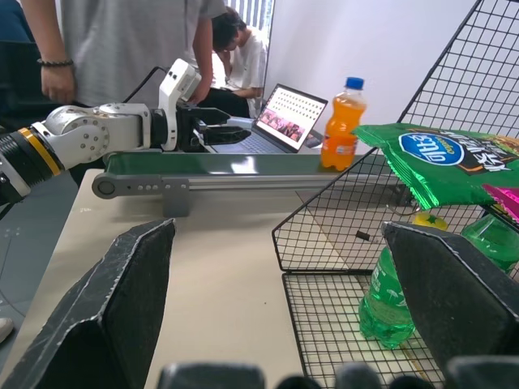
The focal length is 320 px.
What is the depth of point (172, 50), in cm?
93.0
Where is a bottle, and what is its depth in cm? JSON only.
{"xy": [337, 153], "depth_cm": 54.7}
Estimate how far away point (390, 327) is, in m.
0.316
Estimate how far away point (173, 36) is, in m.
0.923
